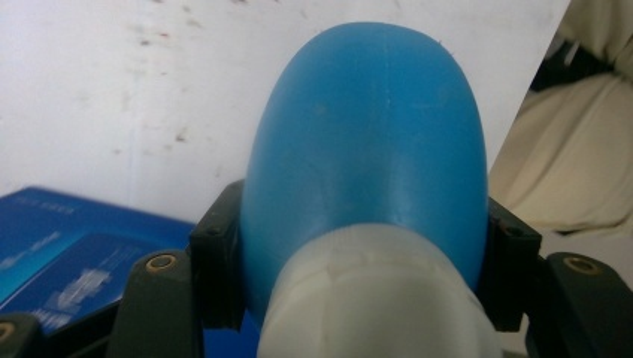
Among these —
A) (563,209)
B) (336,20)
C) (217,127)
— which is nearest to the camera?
(336,20)

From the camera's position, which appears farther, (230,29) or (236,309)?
(230,29)

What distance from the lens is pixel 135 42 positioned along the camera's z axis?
245 mm

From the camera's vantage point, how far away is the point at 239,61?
0.818 ft

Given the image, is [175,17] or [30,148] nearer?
[175,17]

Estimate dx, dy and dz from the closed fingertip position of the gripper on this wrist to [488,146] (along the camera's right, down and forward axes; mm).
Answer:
(137, -35, 160)

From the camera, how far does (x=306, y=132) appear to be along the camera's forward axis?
0.074m

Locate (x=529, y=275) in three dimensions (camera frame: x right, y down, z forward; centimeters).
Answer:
(5.0, 2.3, 7.6)

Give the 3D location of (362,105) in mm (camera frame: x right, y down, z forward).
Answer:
(10, -17, 74)

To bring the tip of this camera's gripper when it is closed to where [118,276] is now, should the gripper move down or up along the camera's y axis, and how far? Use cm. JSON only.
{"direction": "down", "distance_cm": 5.7}

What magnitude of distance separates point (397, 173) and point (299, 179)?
22 mm

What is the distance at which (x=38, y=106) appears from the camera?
261 mm

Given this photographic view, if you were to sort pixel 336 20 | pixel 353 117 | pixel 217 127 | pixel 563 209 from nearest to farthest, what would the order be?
1. pixel 353 117
2. pixel 336 20
3. pixel 217 127
4. pixel 563 209

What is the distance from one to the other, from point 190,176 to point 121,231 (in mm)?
68

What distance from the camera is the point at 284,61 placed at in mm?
250

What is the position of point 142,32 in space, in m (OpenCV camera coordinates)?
(-0.131, -0.112, 0.242)

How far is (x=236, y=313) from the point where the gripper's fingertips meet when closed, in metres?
0.052

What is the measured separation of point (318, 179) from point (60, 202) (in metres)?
0.300

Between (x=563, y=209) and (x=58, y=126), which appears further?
(x=563, y=209)

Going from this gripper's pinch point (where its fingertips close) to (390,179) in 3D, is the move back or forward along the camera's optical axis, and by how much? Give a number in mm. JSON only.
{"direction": "back", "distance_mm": 43}

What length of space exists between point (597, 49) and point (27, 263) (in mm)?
616

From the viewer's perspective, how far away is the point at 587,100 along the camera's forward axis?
15.73 inches

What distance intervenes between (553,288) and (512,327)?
0.066 ft

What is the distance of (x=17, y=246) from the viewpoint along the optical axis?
218 millimetres

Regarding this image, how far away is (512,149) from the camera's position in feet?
1.337

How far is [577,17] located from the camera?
0.379m
